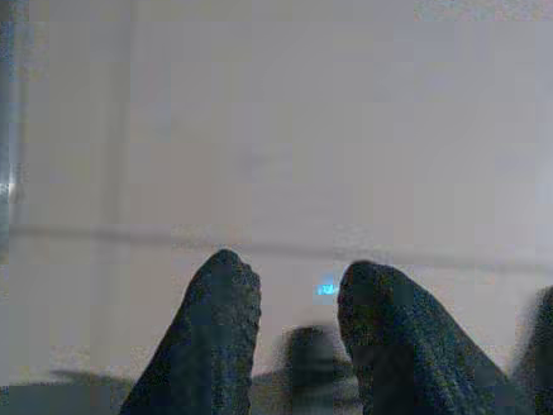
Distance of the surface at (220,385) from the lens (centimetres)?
6.6
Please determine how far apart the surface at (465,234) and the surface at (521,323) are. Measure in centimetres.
11.8
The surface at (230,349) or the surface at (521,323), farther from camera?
surface at (521,323)
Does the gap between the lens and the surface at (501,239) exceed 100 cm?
no
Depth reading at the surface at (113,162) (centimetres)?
60.4
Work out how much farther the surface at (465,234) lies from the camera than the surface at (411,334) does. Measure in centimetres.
52.6
